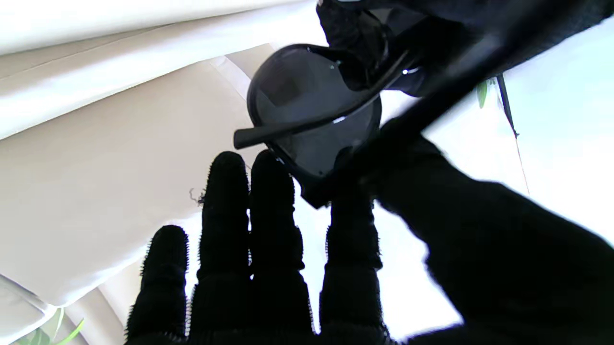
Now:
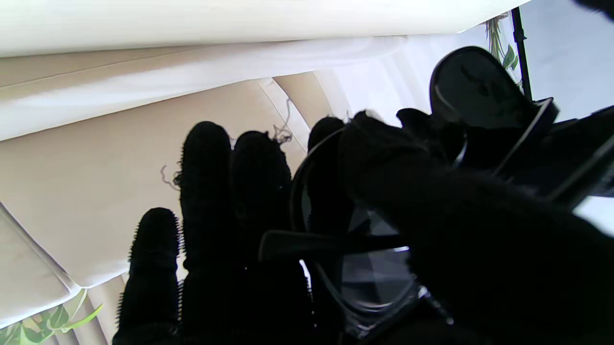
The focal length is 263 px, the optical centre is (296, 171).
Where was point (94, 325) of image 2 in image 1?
[80, 341]
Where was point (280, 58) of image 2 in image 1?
[231, 33]
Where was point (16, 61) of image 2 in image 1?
out of view
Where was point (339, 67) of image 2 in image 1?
[297, 35]
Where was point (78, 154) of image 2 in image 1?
[21, 169]
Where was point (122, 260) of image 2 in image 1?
[95, 272]
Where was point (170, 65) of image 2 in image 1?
[106, 56]
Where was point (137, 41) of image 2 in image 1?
[62, 35]
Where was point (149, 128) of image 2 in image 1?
[97, 130]
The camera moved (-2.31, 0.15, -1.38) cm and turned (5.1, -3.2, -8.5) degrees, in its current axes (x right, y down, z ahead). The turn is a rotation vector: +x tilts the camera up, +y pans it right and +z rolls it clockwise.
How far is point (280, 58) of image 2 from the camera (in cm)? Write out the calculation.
Same point in image 1: (231, 33)
Lens distortion: small
Without the rotation = (231, 33) rotated by (-5.1, 3.2, 8.5) degrees = (267, 56)
Parallax in x = 267 - 280 = -13 px
Pixels from centre = 267 - 296 = -29 px
Depth = (focal length · move right - pixels from centre · move ahead) / parallax = (263 · (-2.31) - (-29) · (-1.38)) / (-13) = (-607.53 - 40.02) / (-13) = -647.55 / (-13) = 49.8 cm
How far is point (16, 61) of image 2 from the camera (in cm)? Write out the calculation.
Same point in image 1: out of view, so can't triangulate
Estimated depth ≈ 31.9 cm
